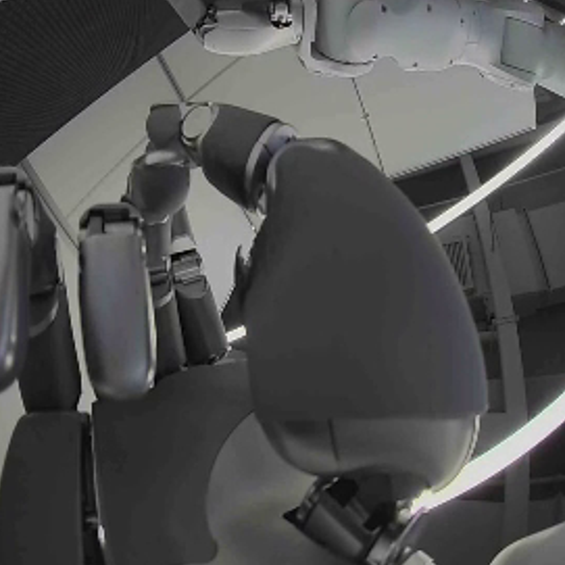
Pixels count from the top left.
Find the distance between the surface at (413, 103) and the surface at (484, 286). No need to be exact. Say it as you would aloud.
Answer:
One hundred eighty-seven centimetres.
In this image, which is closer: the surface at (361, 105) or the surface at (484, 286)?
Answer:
The surface at (361, 105).
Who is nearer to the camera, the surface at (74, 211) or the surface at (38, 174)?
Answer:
The surface at (38, 174).
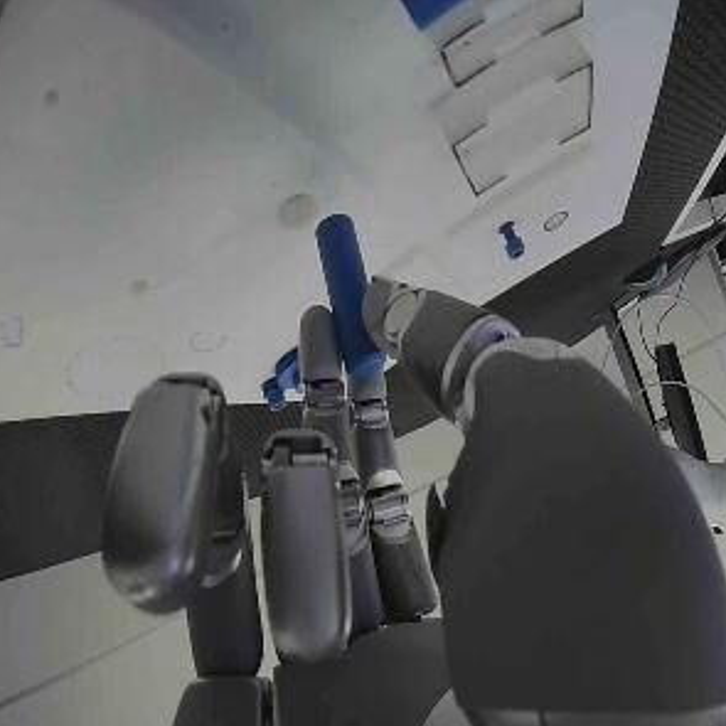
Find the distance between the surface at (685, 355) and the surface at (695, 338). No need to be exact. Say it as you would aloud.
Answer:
Eight centimetres.
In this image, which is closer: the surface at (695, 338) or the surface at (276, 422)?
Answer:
The surface at (276, 422).
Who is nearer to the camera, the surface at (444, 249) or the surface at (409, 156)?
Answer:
The surface at (409, 156).
